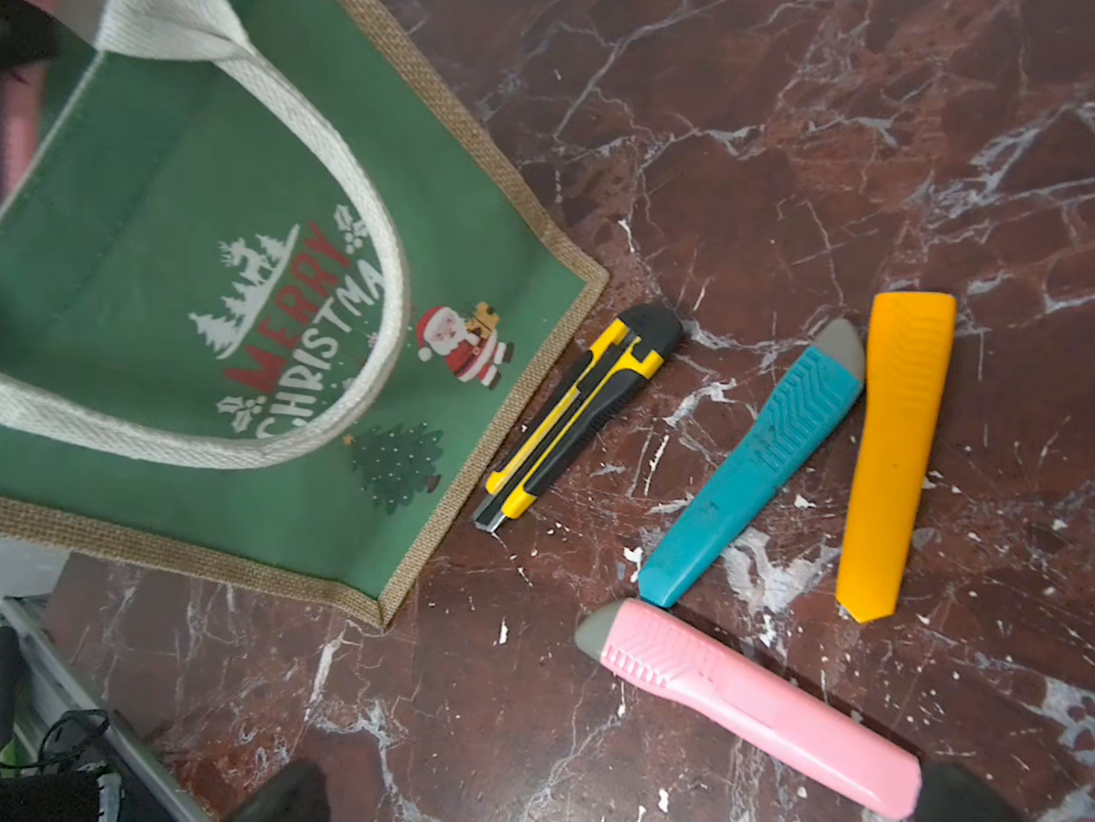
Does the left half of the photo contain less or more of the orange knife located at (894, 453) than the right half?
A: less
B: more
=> A
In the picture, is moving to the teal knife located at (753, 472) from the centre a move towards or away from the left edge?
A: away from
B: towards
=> A
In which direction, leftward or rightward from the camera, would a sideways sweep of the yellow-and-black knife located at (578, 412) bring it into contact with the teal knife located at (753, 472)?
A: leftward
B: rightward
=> B
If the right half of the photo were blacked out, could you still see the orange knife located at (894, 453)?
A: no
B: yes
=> A
